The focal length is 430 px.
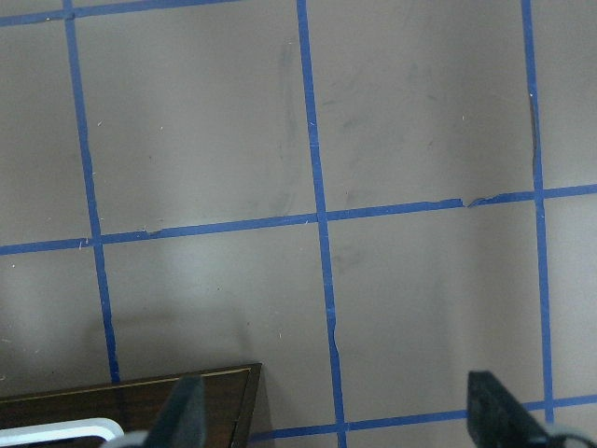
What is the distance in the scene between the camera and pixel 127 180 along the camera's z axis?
1.527ft

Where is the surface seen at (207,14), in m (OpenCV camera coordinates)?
(-0.097, -0.221, 0.453)

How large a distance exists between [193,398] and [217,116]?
374 mm

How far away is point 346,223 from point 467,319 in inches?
6.85

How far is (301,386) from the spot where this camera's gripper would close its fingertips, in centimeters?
34.9

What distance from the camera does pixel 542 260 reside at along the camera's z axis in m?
0.48

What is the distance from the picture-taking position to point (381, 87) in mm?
461

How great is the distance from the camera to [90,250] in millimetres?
471

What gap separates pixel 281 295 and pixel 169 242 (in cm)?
13.5

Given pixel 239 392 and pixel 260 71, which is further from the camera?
pixel 260 71

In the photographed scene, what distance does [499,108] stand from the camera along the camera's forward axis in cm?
46.5

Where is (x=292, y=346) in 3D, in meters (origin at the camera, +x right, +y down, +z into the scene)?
(-0.008, 0.135, 0.483)

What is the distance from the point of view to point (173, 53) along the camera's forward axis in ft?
1.50

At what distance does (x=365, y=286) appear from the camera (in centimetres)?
47.8

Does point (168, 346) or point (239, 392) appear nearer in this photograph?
point (239, 392)

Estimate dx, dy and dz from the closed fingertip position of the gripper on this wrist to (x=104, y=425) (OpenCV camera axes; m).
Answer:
(-0.170, 0.103, 0.188)

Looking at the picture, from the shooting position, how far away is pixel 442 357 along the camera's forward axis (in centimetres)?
48.6

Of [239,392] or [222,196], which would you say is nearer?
[239,392]

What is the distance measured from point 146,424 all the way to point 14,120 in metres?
0.34

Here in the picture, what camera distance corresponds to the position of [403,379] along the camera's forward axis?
48.8 cm

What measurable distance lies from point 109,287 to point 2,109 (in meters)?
0.22

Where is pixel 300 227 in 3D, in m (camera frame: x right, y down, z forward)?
(0.001, 0.002, 0.472)

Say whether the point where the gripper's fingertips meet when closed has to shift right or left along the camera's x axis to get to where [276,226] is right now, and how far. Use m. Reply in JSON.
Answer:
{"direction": "left", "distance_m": 0.037}

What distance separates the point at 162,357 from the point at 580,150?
0.51 metres

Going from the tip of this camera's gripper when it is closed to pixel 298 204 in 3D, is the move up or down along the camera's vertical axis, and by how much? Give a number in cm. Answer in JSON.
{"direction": "up", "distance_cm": 8.0}
